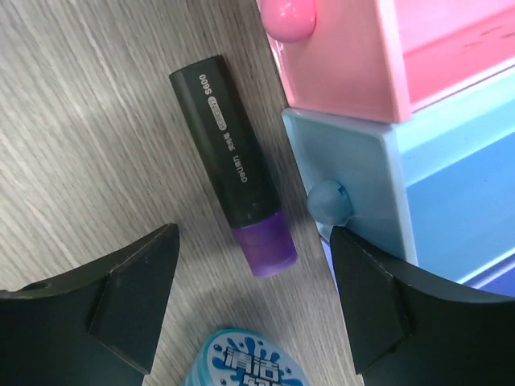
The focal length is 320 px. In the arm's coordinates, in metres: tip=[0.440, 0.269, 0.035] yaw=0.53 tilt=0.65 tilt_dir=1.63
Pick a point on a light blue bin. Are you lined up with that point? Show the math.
Light blue bin: pixel (428, 181)
Going straight down, the gripper lands at: (252, 230)
Error right in the image ≈ 0.113 m
Error up in the image ≈ 0.013 m
Image right, in the arm's axes = (cos(yaw), sin(yaw)) = (cos(0.53), sin(0.53)) = (0.863, 0.506)
Image up, in the arm's axes = (-sin(yaw), cos(yaw)) = (-0.506, 0.863)
Move = error right × image right + error up × image up = 0.113 × (0.863, 0.506) + 0.013 × (-0.506, 0.863) = (0.091, 0.068) m
New position = tip + move = (0.440, 0.269) + (0.091, 0.068) = (0.531, 0.337) m
Distance to move = √(0.091² + 0.068²) = 0.114 m
Lined up (within 0.02 m)? 0.114 ≥ 0.02, so no
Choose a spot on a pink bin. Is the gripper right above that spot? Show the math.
Pink bin: pixel (376, 59)
Going straight down, the gripper lands at: (252, 230)
Error right in the image ≈ 0.013 m
Error up in the image ≈ 0.070 m
Image right, in the arm's axes = (cos(yaw), sin(yaw)) = (cos(0.53), sin(0.53)) = (0.863, 0.506)
Image up, in the arm's axes = (-sin(yaw), cos(yaw)) = (-0.506, 0.863)
Move = error right × image right + error up × image up = 0.013 × (0.863, 0.506) + 0.070 × (-0.506, 0.863) = (-0.024, 0.067) m
New position = tip + move = (0.440, 0.269) + (-0.024, 0.067) = (0.416, 0.336) m
Distance to move = √((-0.024)² + 0.067²) = 0.071 m
Lined up (within 0.02 m)? 0.071 ≥ 0.02, so no
